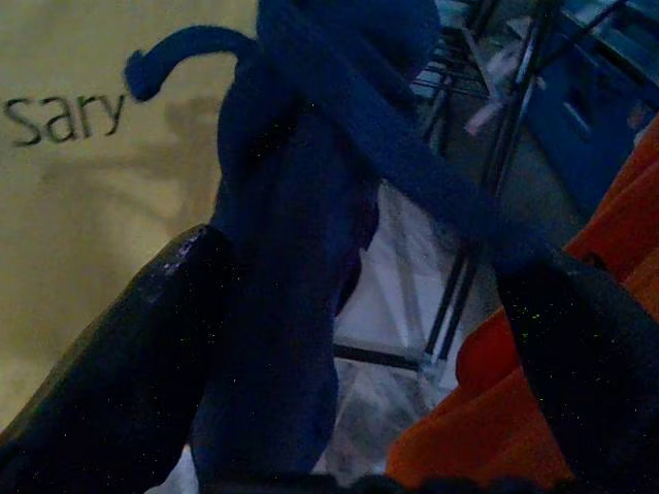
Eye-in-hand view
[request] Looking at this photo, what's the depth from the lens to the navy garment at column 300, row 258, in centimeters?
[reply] Approximately 9.6cm.
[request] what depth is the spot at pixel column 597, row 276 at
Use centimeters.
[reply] Approximately 7.7cm.
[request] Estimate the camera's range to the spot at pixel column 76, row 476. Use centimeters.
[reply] Approximately 5.8cm.
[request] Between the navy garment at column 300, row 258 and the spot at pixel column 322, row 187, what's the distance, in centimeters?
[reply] Approximately 1.7cm.
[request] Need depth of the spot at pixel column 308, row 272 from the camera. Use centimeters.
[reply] Approximately 9.6cm.
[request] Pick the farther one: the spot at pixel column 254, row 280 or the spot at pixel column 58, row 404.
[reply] The spot at pixel column 254, row 280.
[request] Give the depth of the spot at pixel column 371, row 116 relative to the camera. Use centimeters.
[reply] Approximately 8.5cm.
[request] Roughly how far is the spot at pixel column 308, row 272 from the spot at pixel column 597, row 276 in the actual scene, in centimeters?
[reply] Approximately 5.7cm.
